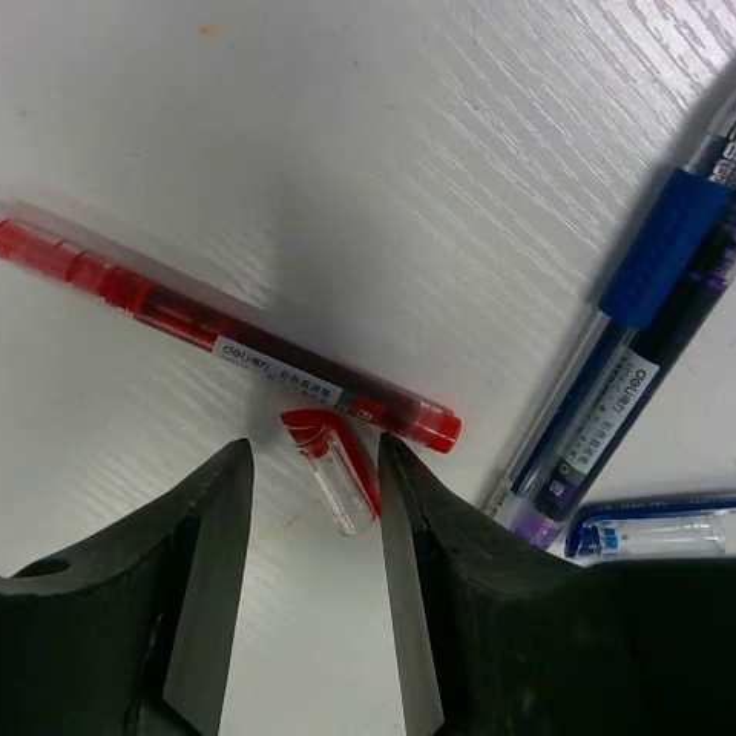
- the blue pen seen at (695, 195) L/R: right
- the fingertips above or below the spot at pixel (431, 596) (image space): above
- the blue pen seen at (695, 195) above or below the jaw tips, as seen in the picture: above
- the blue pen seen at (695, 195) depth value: 11 centimetres
